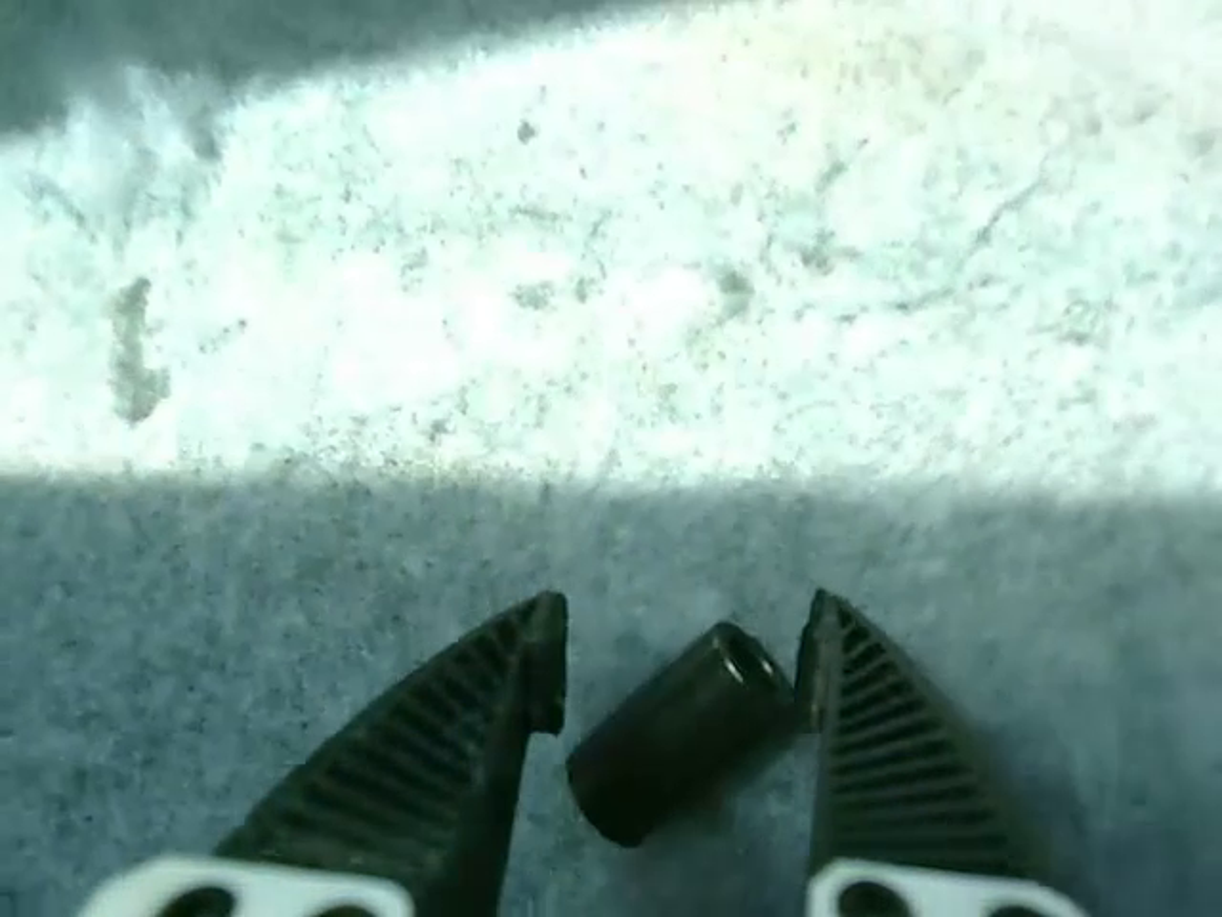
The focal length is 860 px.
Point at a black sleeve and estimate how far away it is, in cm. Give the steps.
Location: (678, 730)
Opposite edges: (579, 809), (774, 662)
Size in the image = √((774 − 579)² + (809 − 662)²) = 244 px
Physical size ≈ 3.8 cm
Depth = focal length × physical size ÷ size in the image = 860 × 3.8 ÷ 244 = 13.4 cm
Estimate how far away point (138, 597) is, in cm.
17.7
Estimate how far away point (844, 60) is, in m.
0.127
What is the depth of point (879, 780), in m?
0.098
